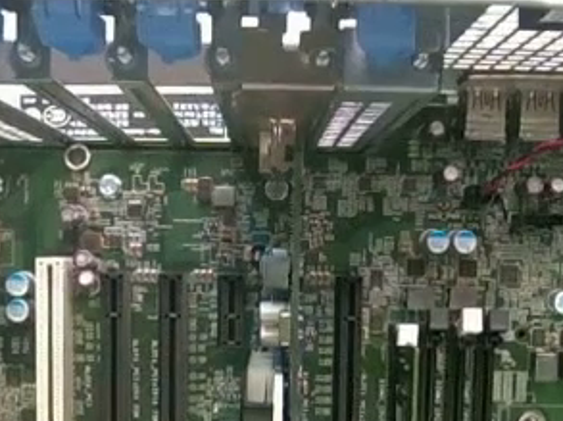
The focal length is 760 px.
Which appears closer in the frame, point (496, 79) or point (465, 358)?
point (496, 79)

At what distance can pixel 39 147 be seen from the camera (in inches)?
10.41

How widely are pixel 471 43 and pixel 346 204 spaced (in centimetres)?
8.2

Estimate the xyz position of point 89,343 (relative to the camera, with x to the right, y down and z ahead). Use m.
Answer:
(-0.068, 0.047, 0.264)

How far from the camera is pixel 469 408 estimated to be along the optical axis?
26.5 cm

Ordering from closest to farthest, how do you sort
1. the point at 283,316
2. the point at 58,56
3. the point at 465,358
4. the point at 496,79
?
the point at 58,56 < the point at 283,316 < the point at 496,79 < the point at 465,358

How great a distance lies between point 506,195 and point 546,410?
0.079 m

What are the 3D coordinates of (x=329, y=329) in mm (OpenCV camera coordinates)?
(17, 42, 265)

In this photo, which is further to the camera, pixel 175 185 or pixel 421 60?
pixel 175 185

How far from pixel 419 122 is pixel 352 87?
0.111m

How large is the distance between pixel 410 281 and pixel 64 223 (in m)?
0.123

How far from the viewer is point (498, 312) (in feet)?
0.824

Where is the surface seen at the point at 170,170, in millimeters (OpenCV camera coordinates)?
(-39, -14, 268)

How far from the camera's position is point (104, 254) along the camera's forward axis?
0.871ft

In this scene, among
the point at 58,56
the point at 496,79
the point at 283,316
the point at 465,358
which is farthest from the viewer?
the point at 465,358

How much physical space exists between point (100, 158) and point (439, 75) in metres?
0.142

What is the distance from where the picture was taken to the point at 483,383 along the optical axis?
26.5cm

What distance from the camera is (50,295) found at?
254 millimetres

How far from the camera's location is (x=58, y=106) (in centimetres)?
19.3

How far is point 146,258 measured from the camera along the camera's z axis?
26.6 centimetres

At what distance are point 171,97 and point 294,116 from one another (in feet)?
0.109

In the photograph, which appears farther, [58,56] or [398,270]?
[398,270]

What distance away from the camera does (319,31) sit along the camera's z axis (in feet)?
0.527
